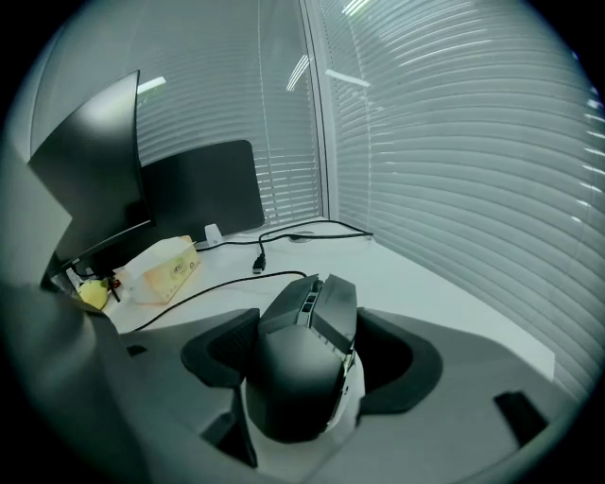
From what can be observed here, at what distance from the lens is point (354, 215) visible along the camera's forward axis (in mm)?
415

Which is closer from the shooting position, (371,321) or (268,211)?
(371,321)

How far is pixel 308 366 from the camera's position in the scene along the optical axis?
0.054 meters

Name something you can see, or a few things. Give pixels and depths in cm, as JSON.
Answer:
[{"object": "mouse", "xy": [301, 364], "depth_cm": 5.5}]

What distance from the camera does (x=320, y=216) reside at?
0.493m

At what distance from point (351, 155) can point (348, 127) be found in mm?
81

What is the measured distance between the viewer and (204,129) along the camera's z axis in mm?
281

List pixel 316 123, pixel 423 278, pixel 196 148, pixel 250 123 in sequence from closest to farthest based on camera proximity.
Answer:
pixel 423 278
pixel 196 148
pixel 250 123
pixel 316 123

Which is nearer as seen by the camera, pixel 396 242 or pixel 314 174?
pixel 396 242

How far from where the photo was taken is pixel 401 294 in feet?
0.515

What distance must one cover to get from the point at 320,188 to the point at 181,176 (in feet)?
1.317

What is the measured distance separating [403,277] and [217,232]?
41.9cm

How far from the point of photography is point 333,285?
0.346 feet

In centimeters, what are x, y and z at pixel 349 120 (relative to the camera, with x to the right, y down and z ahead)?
(12.0, -32.7, 31.0)

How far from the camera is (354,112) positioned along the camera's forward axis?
28.5cm

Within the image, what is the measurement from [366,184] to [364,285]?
0.269 m

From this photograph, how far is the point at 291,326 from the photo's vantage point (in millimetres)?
70

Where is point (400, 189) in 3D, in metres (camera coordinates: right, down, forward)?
(0.197, -0.107, 0.254)
